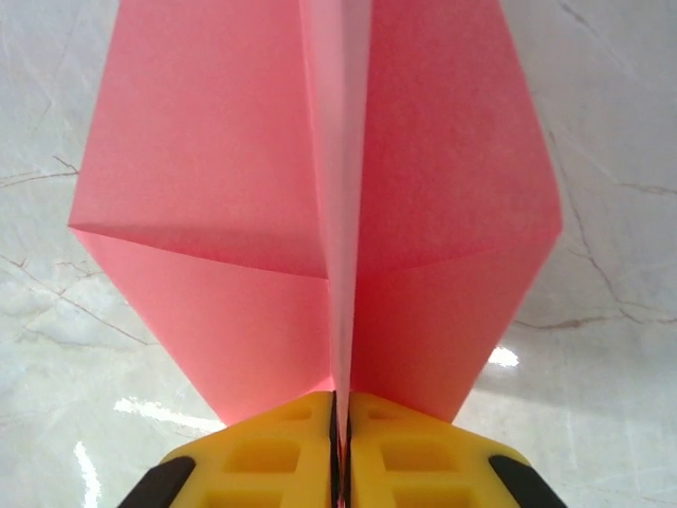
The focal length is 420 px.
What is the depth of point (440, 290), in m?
0.09
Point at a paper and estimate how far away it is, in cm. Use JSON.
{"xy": [315, 191], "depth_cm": 9.1}
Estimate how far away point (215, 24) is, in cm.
8.5
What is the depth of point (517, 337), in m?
0.09
